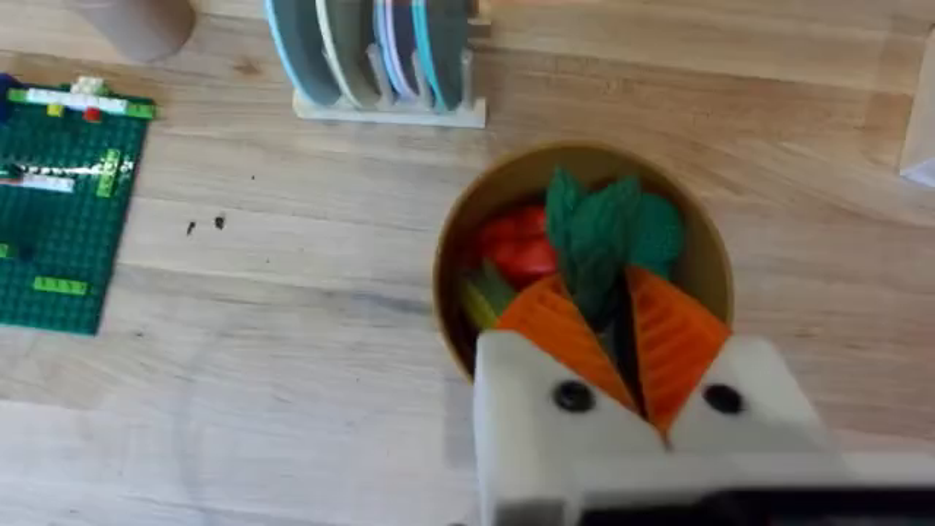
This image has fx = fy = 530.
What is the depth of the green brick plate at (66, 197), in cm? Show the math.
Physical size ≈ 17.8 cm
Edges: (70, 332), (78, 79)
Size in pixels = √((78 - 70)² + (332 - 79)²) = 253 px
Distance = focal length · physical size / size in pixels = 530 · 17.8 / 253 = 37.3 cm
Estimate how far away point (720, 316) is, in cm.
24.8
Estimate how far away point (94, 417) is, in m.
0.327
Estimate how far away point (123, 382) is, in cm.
33.2
